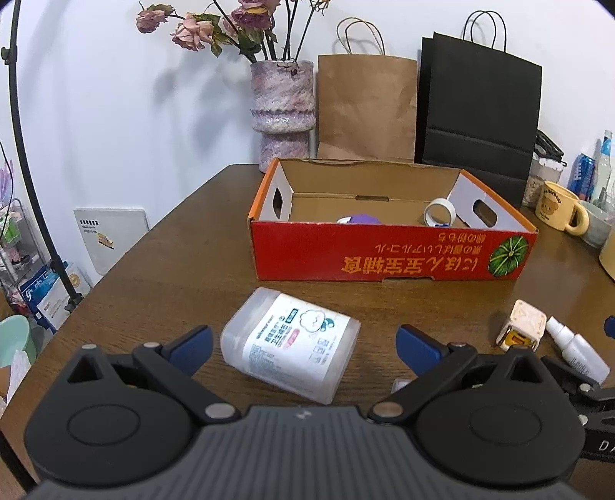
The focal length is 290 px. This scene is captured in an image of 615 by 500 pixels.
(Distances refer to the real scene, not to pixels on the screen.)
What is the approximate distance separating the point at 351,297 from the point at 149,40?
2.664ft

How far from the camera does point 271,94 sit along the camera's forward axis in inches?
18.68

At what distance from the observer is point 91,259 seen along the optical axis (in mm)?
1015

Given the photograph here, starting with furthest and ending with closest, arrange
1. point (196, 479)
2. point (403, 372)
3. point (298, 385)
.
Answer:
point (403, 372), point (298, 385), point (196, 479)

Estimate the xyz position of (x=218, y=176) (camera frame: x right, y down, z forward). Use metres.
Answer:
(-0.189, -0.174, 0.587)

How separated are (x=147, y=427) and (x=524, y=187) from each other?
69.3cm

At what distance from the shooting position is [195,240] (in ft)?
1.201

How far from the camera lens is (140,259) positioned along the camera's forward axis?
330 mm

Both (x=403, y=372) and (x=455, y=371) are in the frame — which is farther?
(x=403, y=372)

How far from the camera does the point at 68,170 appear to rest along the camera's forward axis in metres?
0.785

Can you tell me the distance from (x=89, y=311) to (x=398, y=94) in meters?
0.620

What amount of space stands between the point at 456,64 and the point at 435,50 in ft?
0.160

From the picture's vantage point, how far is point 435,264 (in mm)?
281

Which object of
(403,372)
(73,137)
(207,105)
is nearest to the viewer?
(403,372)

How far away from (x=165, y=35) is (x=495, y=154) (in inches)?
32.93

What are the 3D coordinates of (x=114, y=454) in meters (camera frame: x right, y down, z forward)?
(-0.037, 0.039, 0.037)

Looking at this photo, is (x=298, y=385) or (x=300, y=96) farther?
(x=300, y=96)

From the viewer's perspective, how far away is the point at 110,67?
0.565 meters

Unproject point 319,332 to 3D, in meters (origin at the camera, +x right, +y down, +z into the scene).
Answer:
(0.009, 0.051, 0.186)

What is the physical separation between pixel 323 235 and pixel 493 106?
1.540 feet

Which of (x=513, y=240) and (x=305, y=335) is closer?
(x=305, y=335)

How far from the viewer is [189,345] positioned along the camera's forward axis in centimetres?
11.0

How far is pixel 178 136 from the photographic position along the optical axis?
67.5cm
